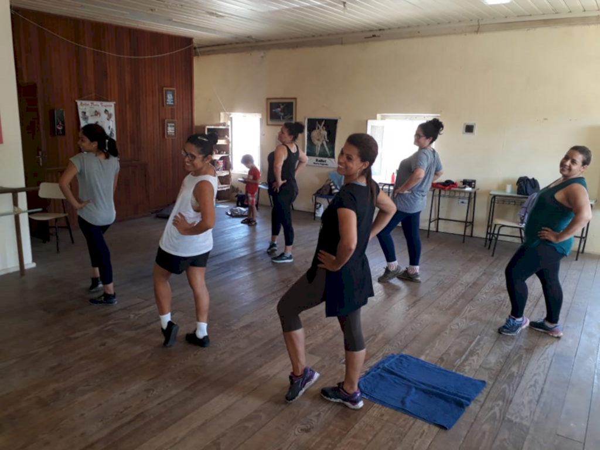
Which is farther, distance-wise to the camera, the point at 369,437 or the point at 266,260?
the point at 266,260

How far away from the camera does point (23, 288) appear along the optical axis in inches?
169

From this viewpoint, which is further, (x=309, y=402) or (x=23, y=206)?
(x=23, y=206)

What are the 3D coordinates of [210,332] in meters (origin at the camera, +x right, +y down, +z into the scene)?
(-0.67, 0.80, 3.51)

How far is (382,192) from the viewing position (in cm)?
252

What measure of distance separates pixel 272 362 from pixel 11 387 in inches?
60.4

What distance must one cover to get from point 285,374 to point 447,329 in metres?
1.45

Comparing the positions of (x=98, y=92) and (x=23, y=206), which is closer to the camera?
(x=23, y=206)

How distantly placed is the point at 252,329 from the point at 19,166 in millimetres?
3053

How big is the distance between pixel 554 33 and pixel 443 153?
2.04m

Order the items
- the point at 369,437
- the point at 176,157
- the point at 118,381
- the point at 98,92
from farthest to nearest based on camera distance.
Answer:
the point at 176,157, the point at 98,92, the point at 118,381, the point at 369,437

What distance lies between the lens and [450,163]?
7.00m

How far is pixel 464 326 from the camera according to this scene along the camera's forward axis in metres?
3.77

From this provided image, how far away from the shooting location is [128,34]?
727 cm

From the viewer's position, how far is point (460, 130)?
6.83 m

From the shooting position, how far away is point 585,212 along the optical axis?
304cm

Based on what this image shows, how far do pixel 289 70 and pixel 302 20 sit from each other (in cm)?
168

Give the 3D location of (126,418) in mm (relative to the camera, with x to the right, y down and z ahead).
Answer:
(-908, 1016, 2475)

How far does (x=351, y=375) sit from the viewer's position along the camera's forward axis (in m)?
2.53

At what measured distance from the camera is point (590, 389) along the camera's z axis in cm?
288

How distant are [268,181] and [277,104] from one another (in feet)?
12.4

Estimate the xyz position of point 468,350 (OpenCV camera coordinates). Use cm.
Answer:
(120, 89, 337)

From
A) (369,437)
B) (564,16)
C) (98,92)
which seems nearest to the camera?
(369,437)
